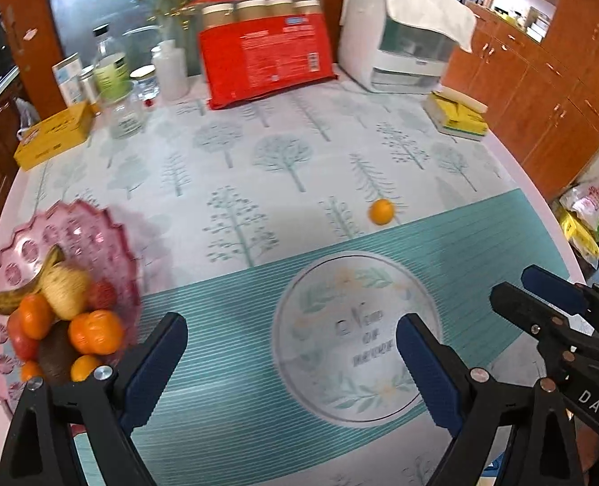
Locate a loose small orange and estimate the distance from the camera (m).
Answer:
(381,212), 0.340 m

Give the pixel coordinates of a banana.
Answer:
(17, 291)

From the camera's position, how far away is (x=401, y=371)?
268 millimetres

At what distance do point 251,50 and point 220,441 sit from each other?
56.5 centimetres

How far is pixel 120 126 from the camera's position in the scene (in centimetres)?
38.3

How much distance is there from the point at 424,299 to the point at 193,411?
0.965 ft

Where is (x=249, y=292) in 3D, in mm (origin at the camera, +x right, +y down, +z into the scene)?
(-54, 55, 296)

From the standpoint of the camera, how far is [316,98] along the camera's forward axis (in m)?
0.51

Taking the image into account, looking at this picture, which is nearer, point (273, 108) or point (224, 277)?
point (224, 277)

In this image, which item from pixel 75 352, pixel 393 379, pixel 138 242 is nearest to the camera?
pixel 75 352

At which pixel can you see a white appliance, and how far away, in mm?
(402, 34), 419 mm

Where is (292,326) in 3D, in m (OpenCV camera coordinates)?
(-0.007, 0.089, 0.283)

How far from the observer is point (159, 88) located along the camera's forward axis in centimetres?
44.8

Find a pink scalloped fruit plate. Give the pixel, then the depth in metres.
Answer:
(80, 229), 0.255 metres

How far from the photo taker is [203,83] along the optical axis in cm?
50.8

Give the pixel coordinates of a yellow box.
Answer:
[55,135]

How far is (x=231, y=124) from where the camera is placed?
0.44 m

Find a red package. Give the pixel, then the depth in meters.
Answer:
(266,56), 0.416 meters

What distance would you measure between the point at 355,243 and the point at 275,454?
10.32 inches

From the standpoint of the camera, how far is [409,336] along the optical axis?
10.1 cm

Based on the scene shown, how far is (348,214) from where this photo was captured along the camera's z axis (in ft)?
1.20

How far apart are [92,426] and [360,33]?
26.15 inches

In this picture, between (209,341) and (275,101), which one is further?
(275,101)
